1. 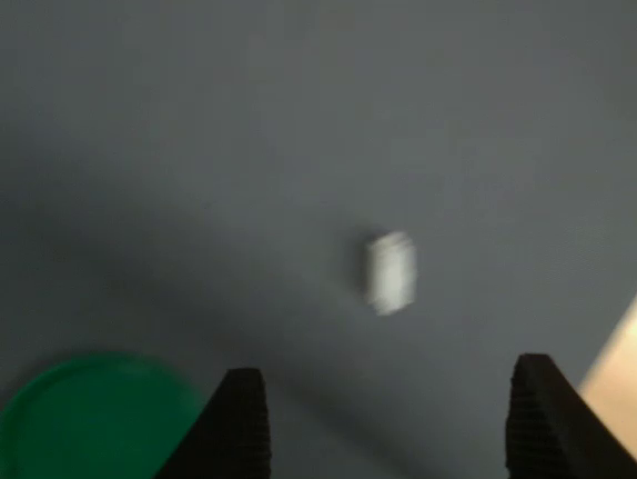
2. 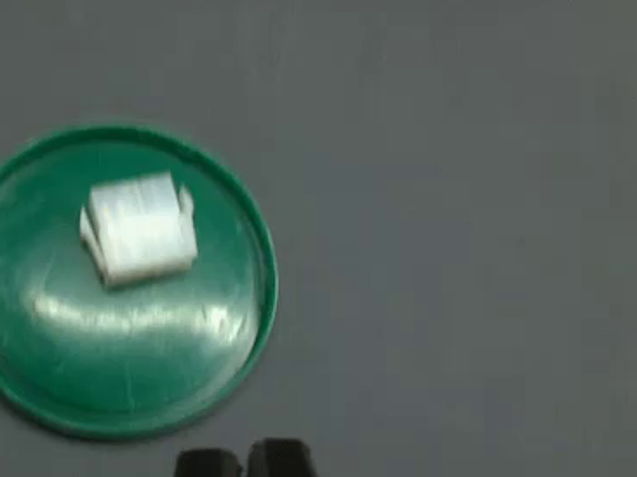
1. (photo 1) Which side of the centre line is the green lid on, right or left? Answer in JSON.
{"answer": "left"}
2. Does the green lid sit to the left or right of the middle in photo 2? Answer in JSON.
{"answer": "left"}
